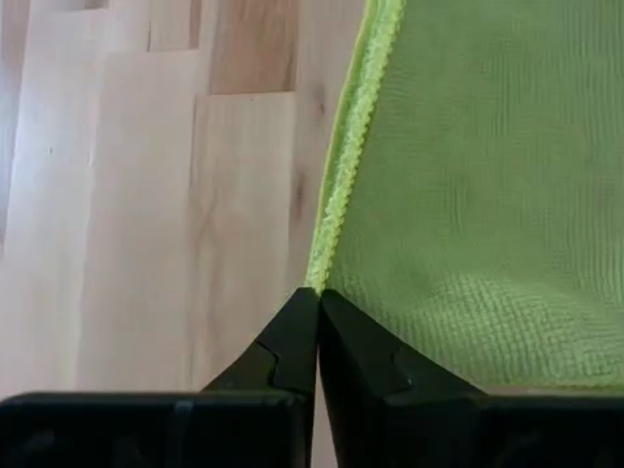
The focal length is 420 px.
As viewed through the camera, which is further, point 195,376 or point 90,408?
point 195,376

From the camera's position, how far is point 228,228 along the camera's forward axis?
0.550 feet

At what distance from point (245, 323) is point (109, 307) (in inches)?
2.37

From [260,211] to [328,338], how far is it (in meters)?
0.089

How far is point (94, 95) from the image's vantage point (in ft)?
0.594

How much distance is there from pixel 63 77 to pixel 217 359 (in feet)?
0.474

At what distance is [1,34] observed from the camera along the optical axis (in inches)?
7.51

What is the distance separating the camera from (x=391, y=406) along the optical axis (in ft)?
0.182

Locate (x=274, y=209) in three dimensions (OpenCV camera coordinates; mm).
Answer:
(-15, -9, 165)

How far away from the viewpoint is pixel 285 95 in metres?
0.168

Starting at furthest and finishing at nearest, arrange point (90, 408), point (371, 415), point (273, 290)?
point (273, 290) → point (371, 415) → point (90, 408)

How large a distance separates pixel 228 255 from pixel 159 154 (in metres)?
0.053

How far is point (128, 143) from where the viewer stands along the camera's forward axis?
177 mm

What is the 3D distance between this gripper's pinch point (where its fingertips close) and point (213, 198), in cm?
8.1

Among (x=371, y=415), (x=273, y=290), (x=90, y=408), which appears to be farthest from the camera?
(x=273, y=290)

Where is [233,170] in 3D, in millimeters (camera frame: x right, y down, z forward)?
(-32, -26, 169)

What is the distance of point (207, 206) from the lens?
0.170 metres

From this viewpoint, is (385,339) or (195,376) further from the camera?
(195,376)

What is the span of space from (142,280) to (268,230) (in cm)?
5.8

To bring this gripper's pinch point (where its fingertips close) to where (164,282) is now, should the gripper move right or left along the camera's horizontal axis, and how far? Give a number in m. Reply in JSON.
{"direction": "left", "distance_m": 0.064}

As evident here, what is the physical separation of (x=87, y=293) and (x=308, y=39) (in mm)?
141

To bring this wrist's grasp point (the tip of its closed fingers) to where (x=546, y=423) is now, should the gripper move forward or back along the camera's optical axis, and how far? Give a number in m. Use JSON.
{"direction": "back", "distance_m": 0.074}

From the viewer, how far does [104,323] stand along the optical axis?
17.2 centimetres

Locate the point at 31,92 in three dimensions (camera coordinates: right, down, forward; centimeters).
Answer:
(-13.0, -6.6, 18.6)

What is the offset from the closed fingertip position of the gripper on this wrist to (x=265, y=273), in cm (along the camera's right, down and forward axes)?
(-2.1, -0.4, 5.4)

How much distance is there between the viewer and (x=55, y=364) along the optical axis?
17.4 centimetres
